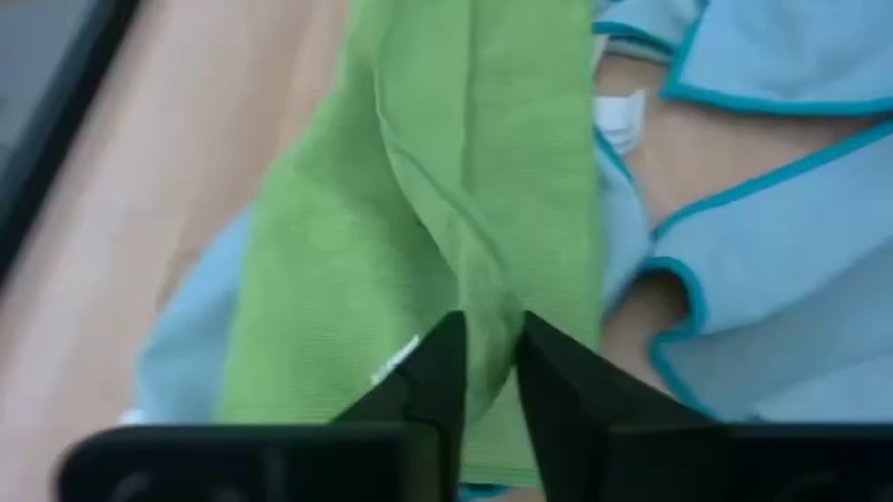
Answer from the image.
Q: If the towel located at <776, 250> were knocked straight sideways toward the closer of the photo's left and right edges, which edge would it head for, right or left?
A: right
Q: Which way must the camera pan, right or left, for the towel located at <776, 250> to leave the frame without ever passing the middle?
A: left
